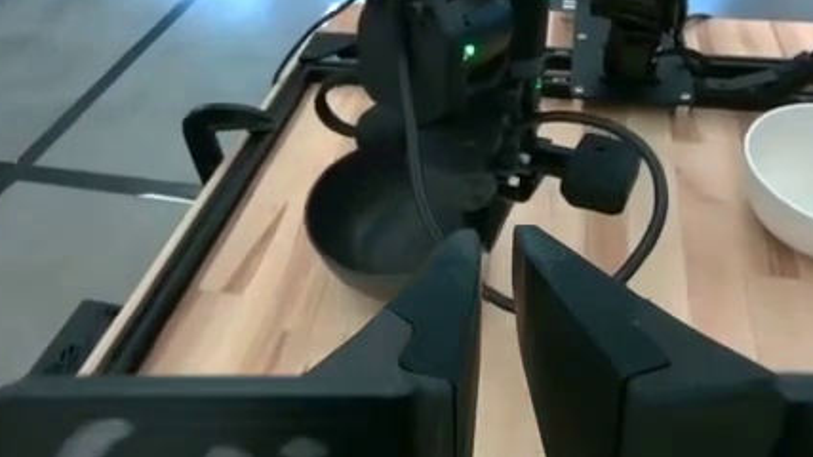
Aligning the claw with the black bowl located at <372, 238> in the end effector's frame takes 2.4 in to the left and 7.3 in down.
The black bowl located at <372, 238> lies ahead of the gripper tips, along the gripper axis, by 13.7 in.
